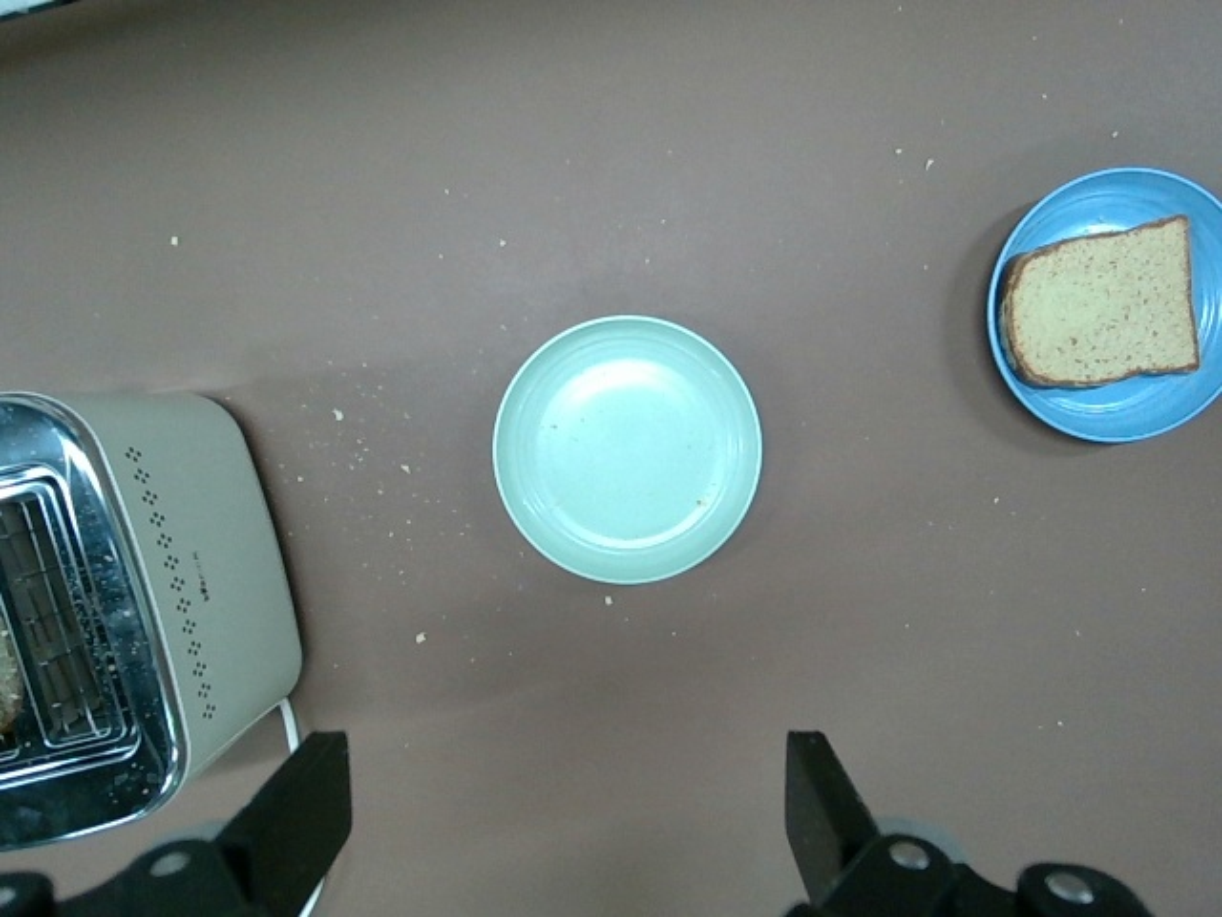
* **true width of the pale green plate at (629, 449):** 20 centimetres
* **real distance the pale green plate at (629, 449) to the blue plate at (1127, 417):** 38 centimetres
